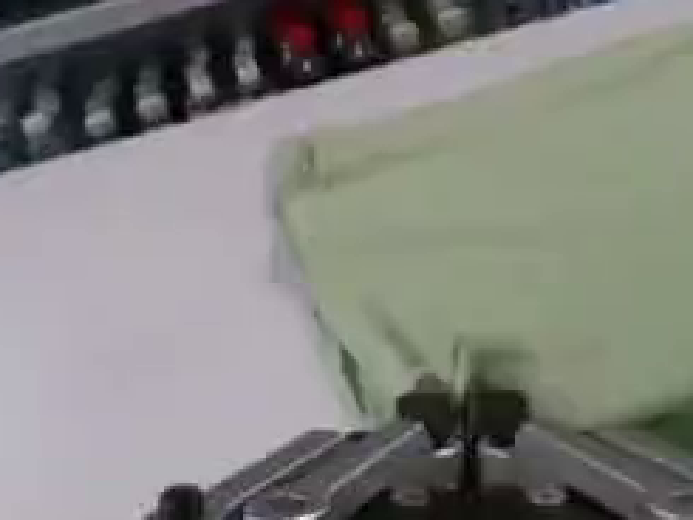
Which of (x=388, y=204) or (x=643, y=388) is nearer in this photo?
(x=643, y=388)

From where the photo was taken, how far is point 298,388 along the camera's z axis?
1.057 ft

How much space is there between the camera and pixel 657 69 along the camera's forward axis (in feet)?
1.48

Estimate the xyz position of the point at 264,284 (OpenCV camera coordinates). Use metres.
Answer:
(-0.032, 0.009, 0.383)

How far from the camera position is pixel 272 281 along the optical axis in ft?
1.26

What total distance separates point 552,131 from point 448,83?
9.7 cm

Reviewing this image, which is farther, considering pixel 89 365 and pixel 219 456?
pixel 89 365

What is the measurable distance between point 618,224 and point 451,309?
7.6 centimetres

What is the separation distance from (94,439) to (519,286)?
0.16 metres

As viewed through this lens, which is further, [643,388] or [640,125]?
[640,125]

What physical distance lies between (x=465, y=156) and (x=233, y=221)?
111mm

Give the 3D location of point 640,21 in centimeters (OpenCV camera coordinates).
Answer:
(16.8, -13.6, 51.2)

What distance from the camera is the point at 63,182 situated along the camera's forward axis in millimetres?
525

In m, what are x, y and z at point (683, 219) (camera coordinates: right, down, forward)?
(0.127, -0.015, 0.345)

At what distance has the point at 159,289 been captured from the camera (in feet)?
1.32

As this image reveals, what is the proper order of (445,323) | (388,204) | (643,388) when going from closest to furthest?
(643,388)
(445,323)
(388,204)

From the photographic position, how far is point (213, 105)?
1.27 m

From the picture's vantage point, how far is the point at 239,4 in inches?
55.47

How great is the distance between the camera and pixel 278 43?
4.254 ft

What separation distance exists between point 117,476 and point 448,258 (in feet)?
0.47

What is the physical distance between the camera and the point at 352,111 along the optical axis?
505mm

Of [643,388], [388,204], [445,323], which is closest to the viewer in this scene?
[643,388]

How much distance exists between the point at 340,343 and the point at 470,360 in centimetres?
4.9
